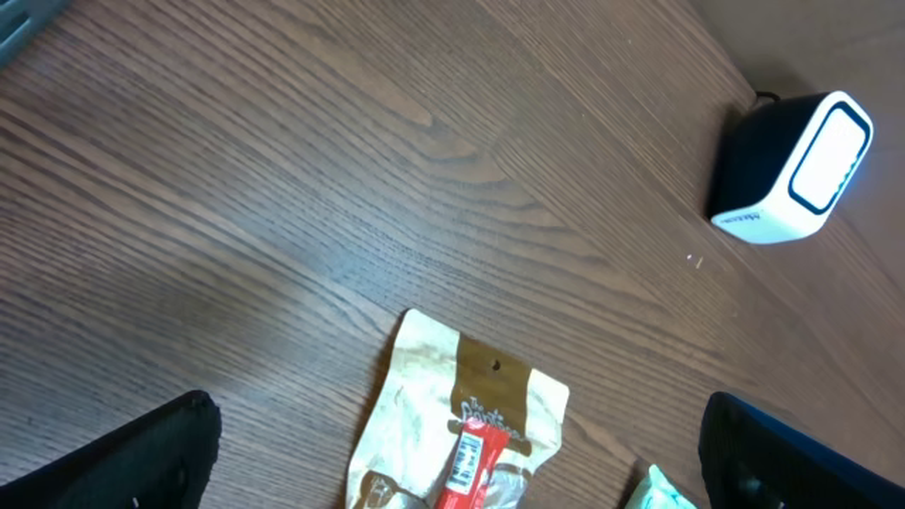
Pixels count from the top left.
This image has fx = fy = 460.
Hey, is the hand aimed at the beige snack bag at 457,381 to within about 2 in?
no
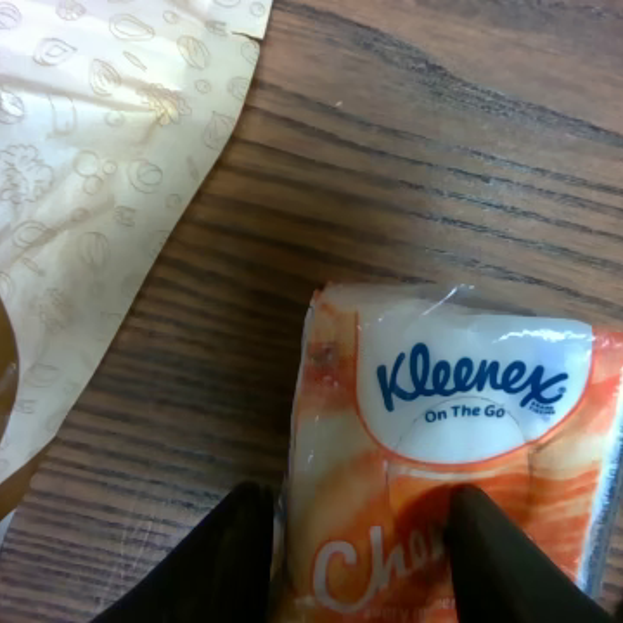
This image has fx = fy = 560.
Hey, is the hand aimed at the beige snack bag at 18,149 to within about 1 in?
no
